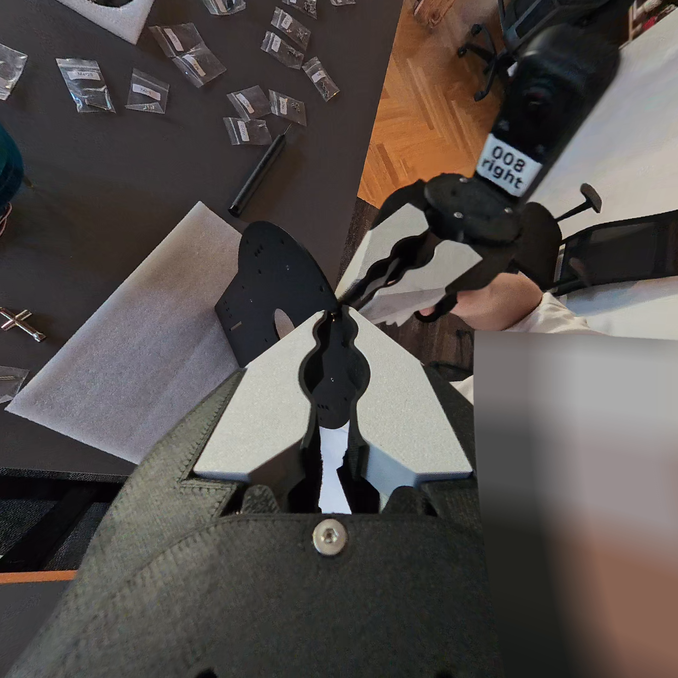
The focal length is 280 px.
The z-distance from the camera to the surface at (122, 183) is 35.0 cm.
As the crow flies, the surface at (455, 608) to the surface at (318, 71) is 67.9 cm.
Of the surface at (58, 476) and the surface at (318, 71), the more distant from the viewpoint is the surface at (58, 476).
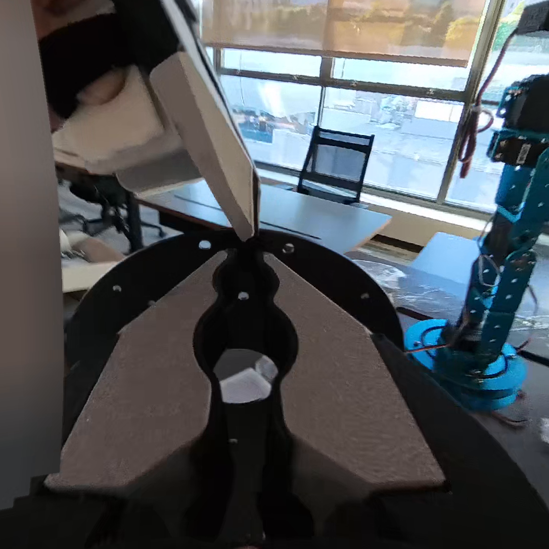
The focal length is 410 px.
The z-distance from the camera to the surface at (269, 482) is 35.0 cm.
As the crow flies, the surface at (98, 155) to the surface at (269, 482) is 30.8 cm.
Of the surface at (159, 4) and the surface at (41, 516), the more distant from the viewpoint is the surface at (159, 4).
